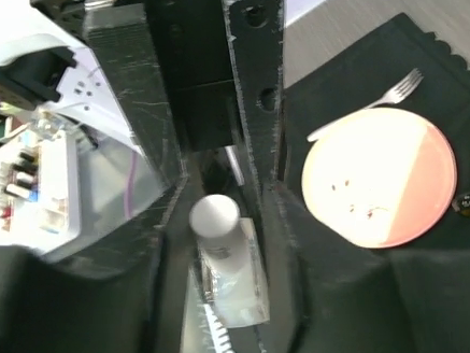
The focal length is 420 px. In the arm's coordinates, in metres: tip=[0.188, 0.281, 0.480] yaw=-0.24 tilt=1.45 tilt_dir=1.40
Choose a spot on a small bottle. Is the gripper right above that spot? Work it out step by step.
Small bottle: pixel (215, 214)
Spot straight below the gripper: (408, 331)
Offset right in the picture ≈ 0.000 m
Offset up in the picture ≈ -0.014 m (as if seen from straight overhead; perspective puts the point's pixel above the landing spot)
Picture right, in the arm's axes = (cos(yaw), sin(yaw)) = (cos(-0.24), sin(-0.24)) = (0.971, -0.238)
Picture up, in the arm's axes = (-sin(yaw), cos(yaw)) = (0.238, 0.971)
Move = offset right × picture right + offset up × picture up = 0.000 × (0.971, -0.238) + (-0.014) × (0.238, 0.971) = (-0.003, -0.014) m
Target = tip + move = (0.188, 0.281) + (-0.003, -0.014) = (0.185, 0.267) m
Distance to move = √((-0.003)² + (-0.014)²) = 0.014 m
Lined up (within 0.02 m)? 0.014 < 0.02, so yes
